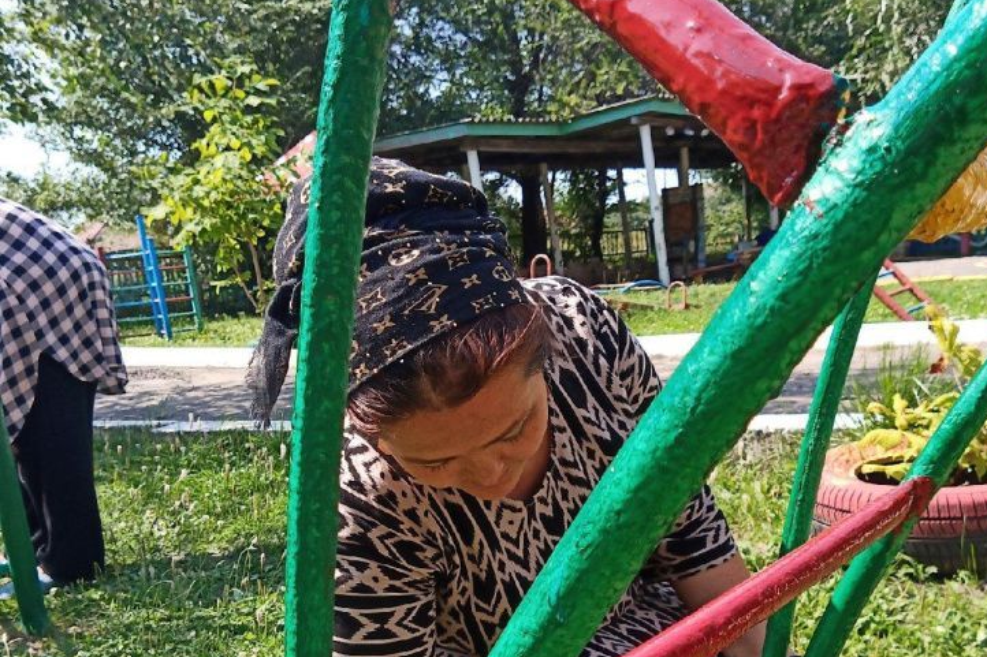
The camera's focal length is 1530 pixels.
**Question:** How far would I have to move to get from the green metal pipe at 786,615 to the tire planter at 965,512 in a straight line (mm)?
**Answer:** around 1522 mm

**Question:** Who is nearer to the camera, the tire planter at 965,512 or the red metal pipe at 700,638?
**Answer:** the red metal pipe

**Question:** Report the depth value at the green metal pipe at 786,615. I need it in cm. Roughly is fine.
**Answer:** around 162 cm

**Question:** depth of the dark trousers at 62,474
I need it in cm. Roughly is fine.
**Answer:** around 352 cm

